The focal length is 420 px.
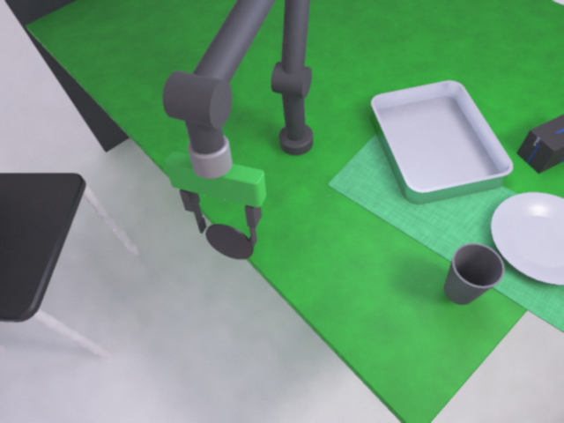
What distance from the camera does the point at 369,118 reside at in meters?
1.028

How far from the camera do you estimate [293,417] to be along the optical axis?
4.119 feet

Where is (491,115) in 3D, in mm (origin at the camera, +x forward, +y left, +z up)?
(1002, -496, 229)

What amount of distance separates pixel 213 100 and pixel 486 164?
671mm

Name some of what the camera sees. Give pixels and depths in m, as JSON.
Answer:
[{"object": "cup", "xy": [473, 270], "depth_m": 0.760}, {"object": "coaster", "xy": [229, 241], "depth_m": 0.750}, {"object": "tray", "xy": [438, 143], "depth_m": 0.962}]

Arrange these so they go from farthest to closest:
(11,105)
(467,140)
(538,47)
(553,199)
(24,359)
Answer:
(11,105)
(24,359)
(538,47)
(467,140)
(553,199)

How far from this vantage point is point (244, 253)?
0.761 m

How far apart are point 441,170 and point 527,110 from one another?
0.289 metres

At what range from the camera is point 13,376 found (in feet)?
4.556

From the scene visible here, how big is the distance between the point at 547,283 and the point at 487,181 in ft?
0.724

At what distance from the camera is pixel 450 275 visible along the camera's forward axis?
714 mm

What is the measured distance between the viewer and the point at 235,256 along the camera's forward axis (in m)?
0.778

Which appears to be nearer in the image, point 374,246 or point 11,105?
point 374,246

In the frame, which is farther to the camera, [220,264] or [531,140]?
[220,264]

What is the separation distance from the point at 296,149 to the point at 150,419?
3.097ft

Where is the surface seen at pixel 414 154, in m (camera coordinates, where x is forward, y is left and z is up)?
(0.950, -0.298, 0.128)

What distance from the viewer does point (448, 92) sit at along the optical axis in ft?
3.376

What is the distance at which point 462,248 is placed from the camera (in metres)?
0.712
